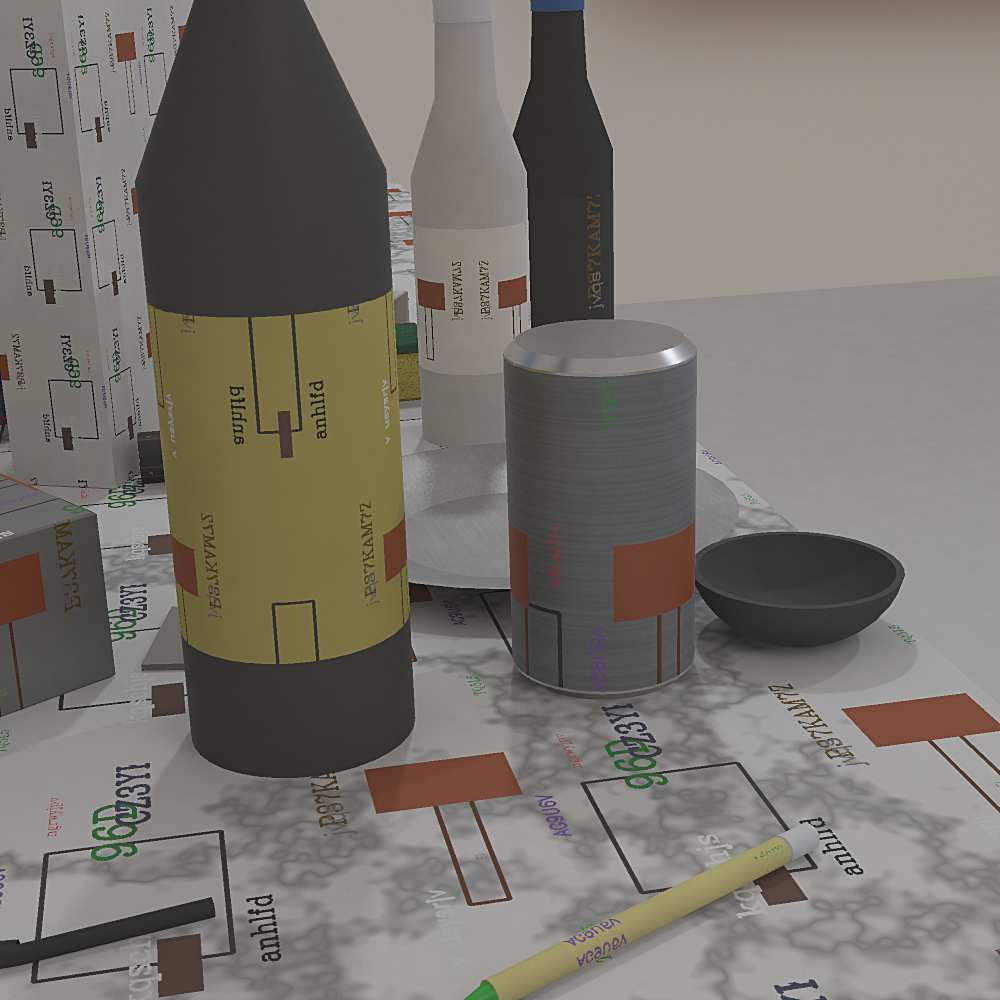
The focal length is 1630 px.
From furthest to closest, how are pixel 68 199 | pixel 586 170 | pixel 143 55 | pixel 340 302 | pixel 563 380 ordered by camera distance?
pixel 586 170
pixel 143 55
pixel 68 199
pixel 563 380
pixel 340 302

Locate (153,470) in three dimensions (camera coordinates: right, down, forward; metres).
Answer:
(-0.171, -0.015, 0.802)

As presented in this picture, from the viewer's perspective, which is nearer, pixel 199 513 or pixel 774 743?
pixel 199 513

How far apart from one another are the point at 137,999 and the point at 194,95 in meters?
0.248

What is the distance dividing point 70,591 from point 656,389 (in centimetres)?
21.9

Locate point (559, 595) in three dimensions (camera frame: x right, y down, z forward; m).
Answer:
(0.020, 0.033, 0.555)

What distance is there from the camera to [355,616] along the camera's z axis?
0.511 m

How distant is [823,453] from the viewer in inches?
151.14

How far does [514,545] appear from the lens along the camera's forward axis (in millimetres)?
568

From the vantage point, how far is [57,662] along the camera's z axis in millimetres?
580

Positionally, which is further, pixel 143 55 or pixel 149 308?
pixel 143 55

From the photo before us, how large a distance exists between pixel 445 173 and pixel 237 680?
37.4 cm

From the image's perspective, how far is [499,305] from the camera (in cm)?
83.2

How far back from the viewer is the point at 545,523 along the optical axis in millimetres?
550

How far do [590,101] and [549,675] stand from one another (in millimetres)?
445

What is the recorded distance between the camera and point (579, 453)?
53.5 centimetres

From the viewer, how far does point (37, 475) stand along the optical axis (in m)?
0.814
